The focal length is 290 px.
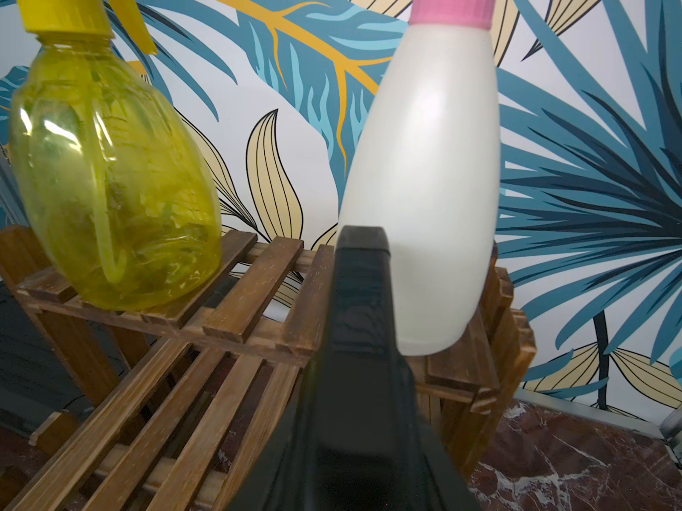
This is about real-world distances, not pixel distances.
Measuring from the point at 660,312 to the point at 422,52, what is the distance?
0.47m

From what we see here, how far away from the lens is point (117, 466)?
219mm

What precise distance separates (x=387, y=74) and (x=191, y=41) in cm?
37.3

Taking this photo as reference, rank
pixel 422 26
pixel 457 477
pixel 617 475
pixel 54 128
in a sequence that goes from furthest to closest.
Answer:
pixel 617 475, pixel 54 128, pixel 422 26, pixel 457 477

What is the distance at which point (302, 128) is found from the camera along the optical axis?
1.240ft

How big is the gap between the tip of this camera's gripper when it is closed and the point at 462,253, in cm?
7.5

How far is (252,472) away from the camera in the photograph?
67mm

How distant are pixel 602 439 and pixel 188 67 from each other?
73.0cm

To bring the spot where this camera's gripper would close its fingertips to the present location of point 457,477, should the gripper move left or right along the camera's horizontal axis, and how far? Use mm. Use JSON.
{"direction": "right", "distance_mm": 21}

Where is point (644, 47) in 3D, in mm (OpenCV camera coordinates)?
(278, -177, 248)

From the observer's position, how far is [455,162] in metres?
0.11

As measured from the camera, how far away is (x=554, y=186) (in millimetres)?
321

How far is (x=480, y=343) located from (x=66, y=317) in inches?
11.32

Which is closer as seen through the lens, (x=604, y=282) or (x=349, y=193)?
(x=349, y=193)

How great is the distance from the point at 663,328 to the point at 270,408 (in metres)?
0.49

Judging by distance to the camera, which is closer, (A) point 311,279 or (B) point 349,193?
(B) point 349,193

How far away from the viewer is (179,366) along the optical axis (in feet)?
0.98

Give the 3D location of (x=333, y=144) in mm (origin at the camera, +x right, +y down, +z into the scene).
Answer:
(-9, -136, 375)

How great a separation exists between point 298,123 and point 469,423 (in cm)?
35.3

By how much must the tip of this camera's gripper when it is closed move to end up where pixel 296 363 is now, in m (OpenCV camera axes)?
(-0.029, 0.007, 0.066)

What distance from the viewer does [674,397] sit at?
393 mm

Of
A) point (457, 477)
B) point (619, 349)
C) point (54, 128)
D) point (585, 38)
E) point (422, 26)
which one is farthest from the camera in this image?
point (619, 349)

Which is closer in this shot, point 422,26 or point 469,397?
point 422,26

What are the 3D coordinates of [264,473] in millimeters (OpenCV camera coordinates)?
(-17, 45, 65)

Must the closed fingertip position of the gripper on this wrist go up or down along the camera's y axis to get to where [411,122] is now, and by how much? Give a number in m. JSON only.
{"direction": "up", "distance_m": 0.097}

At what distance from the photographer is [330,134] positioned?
37.1 centimetres

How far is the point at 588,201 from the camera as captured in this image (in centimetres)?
31.8
